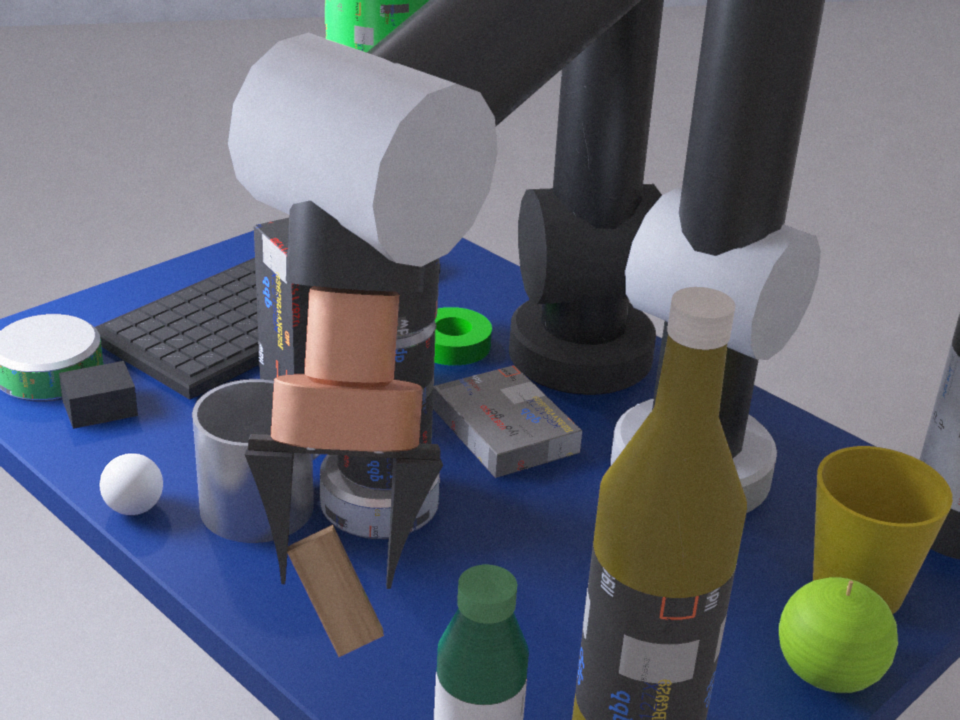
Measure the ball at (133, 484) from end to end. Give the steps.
True size: about 4.2 cm
Edges: (100, 484), (162, 484)
Apparent size = 162 - 100 = 62 px
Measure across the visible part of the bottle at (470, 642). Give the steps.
True size: about 4.6 cm
Edges: (439, 641), (527, 645)
Apparent size = sqrt((527 - 439)^2 + (645 - 641)^2) = 88 px
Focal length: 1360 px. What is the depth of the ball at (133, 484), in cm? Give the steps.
Depth = focal length * true size / apparent size = 1360 * 4.2 / 62 = 92.1 cm
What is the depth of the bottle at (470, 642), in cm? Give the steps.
Depth = focal length * true size / apparent size = 1360 * 4.6 / 88 = 71.1 cm
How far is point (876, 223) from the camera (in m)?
2.840
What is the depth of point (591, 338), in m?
1.116
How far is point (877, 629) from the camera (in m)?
0.812
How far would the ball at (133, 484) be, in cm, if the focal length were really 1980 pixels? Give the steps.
Depth = focal length * true size / apparent size = 1980 * 4.2 / 62 = 134.1 cm
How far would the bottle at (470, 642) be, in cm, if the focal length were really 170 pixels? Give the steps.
Depth = focal length * true size / apparent size = 170 * 4.6 / 88 = 8.9 cm
